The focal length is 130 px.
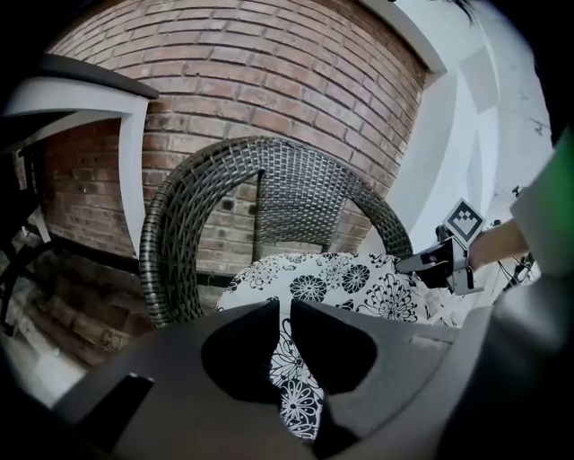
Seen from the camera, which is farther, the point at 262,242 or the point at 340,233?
the point at 340,233

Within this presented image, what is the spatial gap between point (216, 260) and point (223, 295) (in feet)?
1.29

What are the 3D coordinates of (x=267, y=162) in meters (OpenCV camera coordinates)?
(-0.040, -0.149, 0.272)

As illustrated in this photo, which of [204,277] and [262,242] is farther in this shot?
[204,277]

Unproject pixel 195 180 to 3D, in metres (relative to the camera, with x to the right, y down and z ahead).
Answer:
(-0.112, -0.063, 0.145)

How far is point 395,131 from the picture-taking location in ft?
1.36

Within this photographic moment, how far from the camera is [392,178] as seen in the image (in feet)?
1.75

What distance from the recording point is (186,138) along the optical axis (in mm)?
300

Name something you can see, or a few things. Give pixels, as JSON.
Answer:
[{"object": "cushion", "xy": [336, 278]}]

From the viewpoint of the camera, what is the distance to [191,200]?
0.14 metres

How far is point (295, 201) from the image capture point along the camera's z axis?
0.35 m

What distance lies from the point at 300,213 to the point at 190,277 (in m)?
0.30

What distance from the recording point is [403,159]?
0.49 metres

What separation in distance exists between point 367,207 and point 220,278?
2.244ft

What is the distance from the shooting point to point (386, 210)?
36.1cm

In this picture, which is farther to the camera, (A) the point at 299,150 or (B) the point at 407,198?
(B) the point at 407,198

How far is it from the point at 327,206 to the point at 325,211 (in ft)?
0.06

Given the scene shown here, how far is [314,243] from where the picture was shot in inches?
16.40
